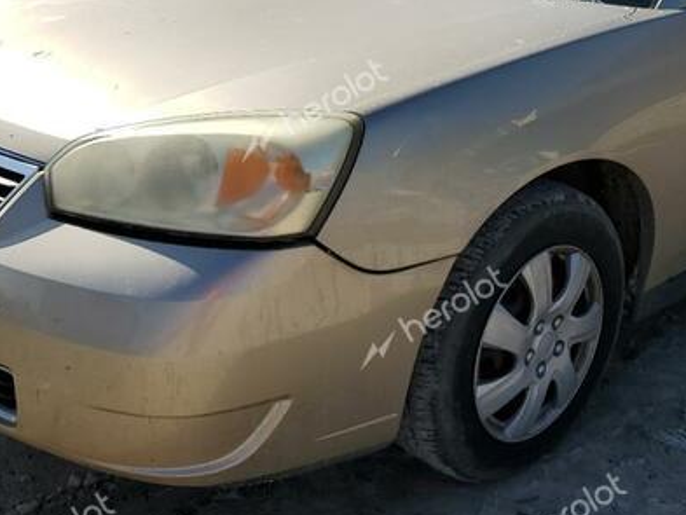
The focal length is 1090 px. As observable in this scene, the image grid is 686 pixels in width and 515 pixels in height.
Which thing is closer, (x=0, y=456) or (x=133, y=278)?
(x=133, y=278)

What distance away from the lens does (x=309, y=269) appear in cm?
209

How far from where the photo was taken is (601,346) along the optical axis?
2869 mm

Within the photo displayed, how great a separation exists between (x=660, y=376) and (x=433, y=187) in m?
1.41

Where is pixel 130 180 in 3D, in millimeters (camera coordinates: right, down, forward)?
(-402, -148, 2105)

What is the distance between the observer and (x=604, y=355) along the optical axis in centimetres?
290

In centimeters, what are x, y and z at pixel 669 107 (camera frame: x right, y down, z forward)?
(84, -39, 273)

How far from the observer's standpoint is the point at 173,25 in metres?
2.62

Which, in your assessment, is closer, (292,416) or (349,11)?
(292,416)

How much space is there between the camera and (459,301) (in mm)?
2368

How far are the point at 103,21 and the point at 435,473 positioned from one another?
4.59 ft

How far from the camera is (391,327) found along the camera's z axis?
225cm

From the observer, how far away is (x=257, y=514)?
8.81ft

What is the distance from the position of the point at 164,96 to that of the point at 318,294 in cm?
53

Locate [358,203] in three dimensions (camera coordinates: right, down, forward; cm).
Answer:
(3, -11, 212)

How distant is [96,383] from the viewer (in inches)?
82.5

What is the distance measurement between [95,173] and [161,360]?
1.27ft

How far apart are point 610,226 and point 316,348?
94cm

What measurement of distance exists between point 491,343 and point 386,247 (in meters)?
0.49

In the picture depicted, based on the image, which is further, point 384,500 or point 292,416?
point 384,500

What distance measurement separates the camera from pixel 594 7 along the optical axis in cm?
272
